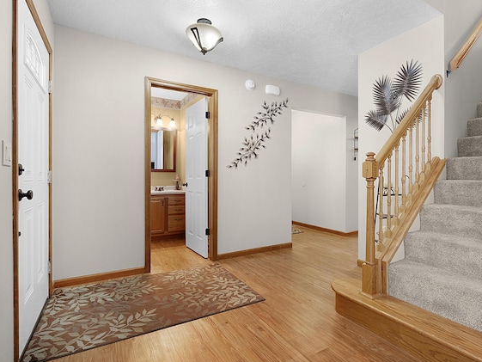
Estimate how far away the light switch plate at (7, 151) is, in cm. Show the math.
Edges: (6, 140), (6, 166)
Real size ≈ 12.7 cm
Size in pixels = 166 - 140 = 26 px
Focal length ≈ 270 px
Depth = focal length · real size / size in pixels = 270 · 12.7 / 26 = 131.9 cm
